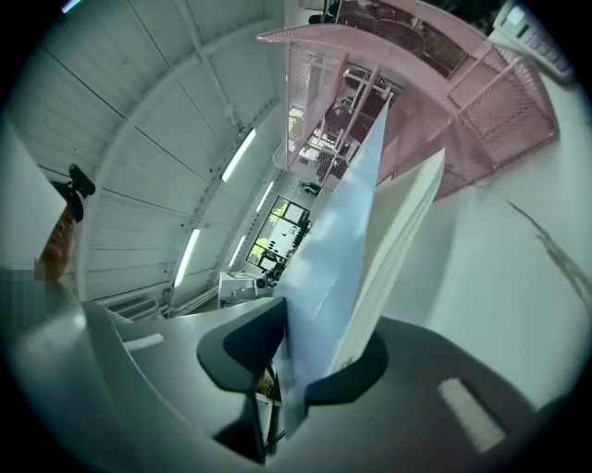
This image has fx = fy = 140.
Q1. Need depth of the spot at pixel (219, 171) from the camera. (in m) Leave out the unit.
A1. 2.497

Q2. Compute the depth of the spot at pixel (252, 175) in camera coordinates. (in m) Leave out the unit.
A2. 3.858

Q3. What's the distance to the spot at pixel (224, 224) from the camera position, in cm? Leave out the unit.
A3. 367.5

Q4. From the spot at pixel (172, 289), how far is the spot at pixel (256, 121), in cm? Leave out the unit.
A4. 412.9

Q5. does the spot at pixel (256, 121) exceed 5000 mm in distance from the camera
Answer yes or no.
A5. no

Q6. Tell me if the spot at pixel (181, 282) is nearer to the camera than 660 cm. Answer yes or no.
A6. yes

